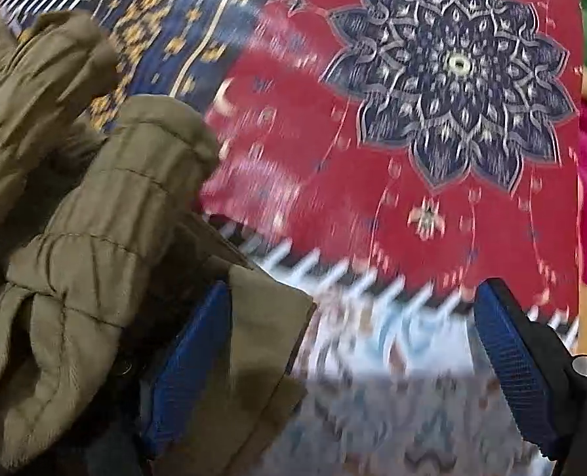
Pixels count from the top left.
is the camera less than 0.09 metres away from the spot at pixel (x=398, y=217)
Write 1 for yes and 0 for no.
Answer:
0
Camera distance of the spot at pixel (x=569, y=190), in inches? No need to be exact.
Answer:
6 inches
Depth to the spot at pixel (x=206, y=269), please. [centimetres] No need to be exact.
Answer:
12 centimetres
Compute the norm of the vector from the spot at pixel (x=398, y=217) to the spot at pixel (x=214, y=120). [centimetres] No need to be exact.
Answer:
8 centimetres
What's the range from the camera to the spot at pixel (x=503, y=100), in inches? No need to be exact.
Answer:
6 inches
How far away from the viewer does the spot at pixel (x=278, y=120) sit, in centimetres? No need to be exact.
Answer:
15 centimetres
